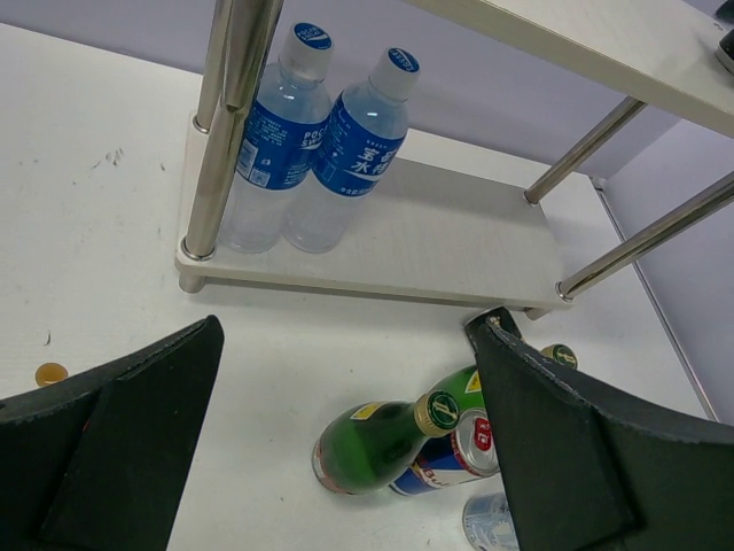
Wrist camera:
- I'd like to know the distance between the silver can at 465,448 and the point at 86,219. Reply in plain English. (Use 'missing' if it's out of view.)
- Roughly 413 mm.
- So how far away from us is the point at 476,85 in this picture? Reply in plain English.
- I'd say 704 mm.
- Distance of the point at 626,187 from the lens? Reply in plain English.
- It's about 936 mm away.
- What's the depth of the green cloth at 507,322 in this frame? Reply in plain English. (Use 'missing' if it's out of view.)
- missing
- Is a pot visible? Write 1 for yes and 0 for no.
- 0
